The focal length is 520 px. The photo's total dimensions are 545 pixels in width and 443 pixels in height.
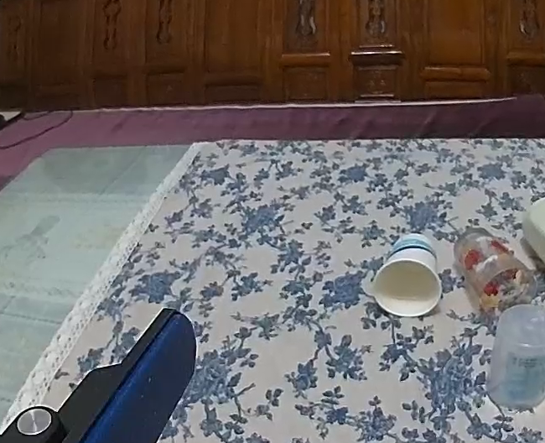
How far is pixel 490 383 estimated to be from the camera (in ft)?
1.348

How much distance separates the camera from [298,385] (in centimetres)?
47.4

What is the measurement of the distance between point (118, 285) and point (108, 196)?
0.280 m

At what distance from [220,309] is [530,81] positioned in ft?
4.305

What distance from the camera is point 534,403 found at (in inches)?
15.48

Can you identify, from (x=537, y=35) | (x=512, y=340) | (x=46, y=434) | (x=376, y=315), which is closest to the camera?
(x=46, y=434)

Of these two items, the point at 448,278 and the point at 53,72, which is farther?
the point at 53,72

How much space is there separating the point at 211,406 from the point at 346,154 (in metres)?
0.580

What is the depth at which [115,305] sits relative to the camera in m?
0.605

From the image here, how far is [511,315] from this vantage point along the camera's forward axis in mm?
396

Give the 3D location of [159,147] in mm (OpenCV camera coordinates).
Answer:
(-238, -147, 1047)

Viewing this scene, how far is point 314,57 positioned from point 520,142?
83.9 centimetres

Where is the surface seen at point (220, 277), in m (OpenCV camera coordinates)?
(-0.065, 0.069, 0.638)

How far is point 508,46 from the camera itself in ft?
4.632

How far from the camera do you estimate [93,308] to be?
60.4cm

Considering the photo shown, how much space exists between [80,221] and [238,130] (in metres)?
0.699

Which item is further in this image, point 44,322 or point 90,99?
point 90,99

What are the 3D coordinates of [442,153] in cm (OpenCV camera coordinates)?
(30.5, -12.3, 88.8)

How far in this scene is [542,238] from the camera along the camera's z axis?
1.742ft

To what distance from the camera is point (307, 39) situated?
5.106ft

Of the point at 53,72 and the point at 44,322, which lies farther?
the point at 53,72

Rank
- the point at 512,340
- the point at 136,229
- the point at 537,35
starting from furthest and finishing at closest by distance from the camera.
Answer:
the point at 537,35 > the point at 136,229 > the point at 512,340

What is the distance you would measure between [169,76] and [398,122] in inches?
31.97
